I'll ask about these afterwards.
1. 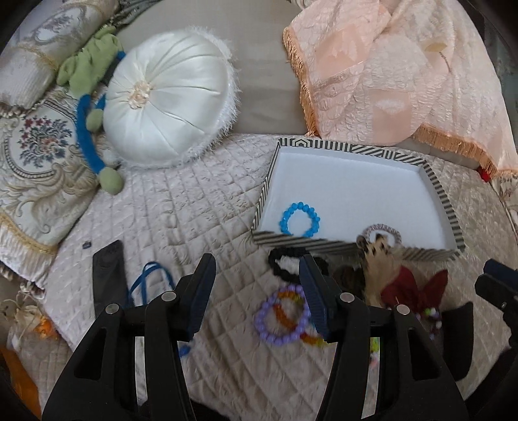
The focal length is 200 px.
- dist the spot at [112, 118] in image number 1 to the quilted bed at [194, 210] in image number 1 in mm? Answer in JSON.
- {"estimate_mm": 366}
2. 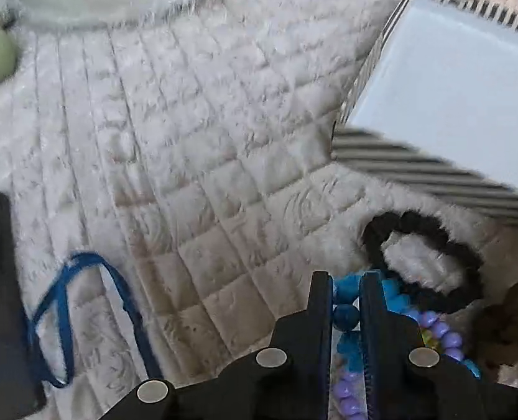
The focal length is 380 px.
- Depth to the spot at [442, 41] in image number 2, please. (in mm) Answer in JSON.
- {"estimate_mm": 298}
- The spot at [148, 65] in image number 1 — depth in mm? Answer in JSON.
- {"estimate_mm": 318}
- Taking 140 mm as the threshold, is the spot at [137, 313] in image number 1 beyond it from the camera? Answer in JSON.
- {"estimate": false}
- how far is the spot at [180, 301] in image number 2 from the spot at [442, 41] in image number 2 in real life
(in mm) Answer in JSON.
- {"estimate_mm": 306}
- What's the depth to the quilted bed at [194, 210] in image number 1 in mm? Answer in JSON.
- {"estimate_mm": 327}
